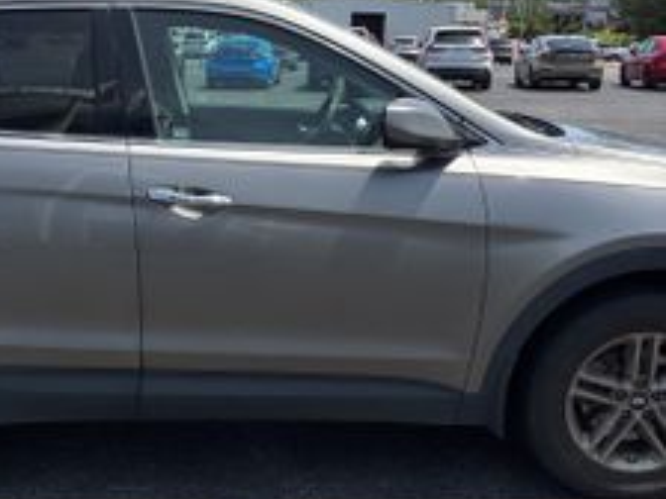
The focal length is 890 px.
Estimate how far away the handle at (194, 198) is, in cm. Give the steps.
Edges: (145, 193), (232, 204)
True span ≈ 25.5 cm
Apparent span = √((232 − 145)² + (204 − 193)²) = 88 px
Depth = focal length × true span / apparent span = 890 × 25.5 / 88 = 257.9 cm
